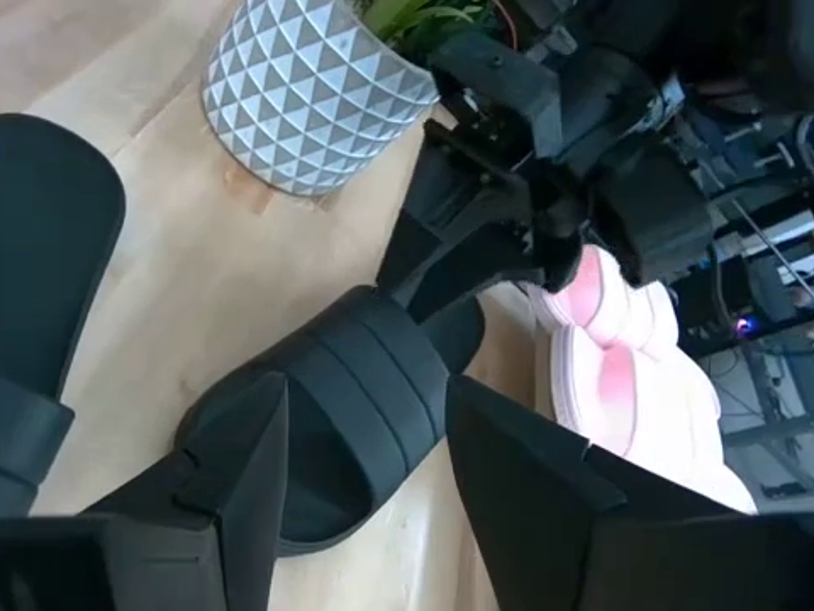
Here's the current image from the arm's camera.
Judging by the camera image, is 'the gripper is not to the right of the pink slide @ (633,397)' false or true? true
Which side of the gripper, from the camera's view, would a correct description put the pink slide @ (633,397) on, left or right? right
